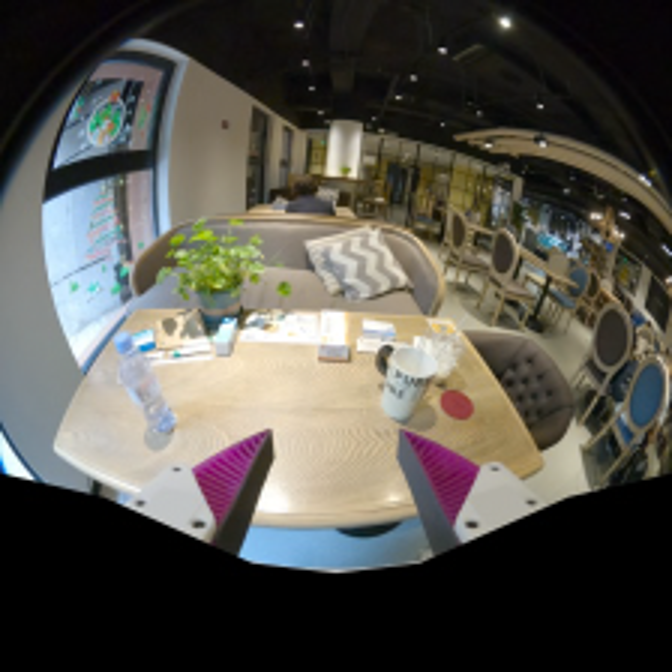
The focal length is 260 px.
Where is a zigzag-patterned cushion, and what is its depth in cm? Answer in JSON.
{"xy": [358, 262], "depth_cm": 141.3}
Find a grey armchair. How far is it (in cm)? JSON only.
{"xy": [529, 379], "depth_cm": 85.5}
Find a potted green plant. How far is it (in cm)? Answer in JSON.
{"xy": [217, 265], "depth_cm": 59.6}
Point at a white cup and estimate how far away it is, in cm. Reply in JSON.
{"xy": [409, 382], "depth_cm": 44.5}
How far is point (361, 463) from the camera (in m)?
0.423
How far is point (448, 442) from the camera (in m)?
0.470
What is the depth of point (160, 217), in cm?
151.6
